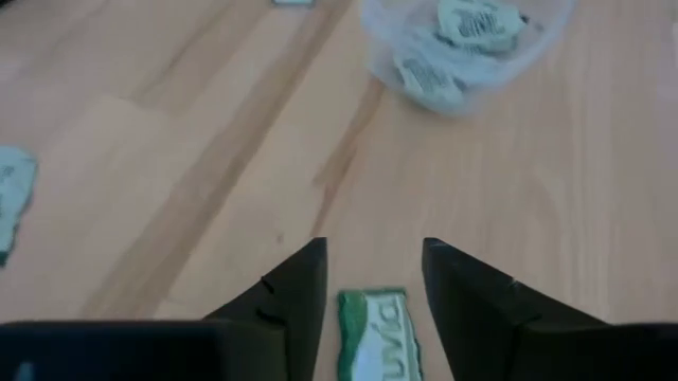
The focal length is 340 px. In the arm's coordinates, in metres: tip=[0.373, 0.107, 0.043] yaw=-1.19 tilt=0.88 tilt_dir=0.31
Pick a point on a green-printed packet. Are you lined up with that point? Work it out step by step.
Green-printed packet: at (379, 345)
Spot straight below the gripper: (355, 287)
Offset right in the picture ~ 0.009 m
Offset up in the picture ~ -0.024 m
Picture right, in the arm's axes = (cos(yaw), sin(yaw)) = (cos(-1.19), sin(-1.19)) = (0.372, -0.928)
Picture up, in the arm's axes = (-sin(yaw), cos(yaw)) = (0.928, 0.372)
Move = offset right * picture right + offset up * picture up = 0.009 * (0.372, -0.928) + (-0.024) * (0.928, 0.372) = (-0.019, -0.017) m
Target = tip + move = (0.373, 0.107) + (-0.019, -0.017) = (0.354, 0.090) m
Distance to move = sqrt((-0.019)**2 + (-0.017)**2) = 0.025 m
Lined up (within 0.02 m)? 0.025 >= 0.02, so no
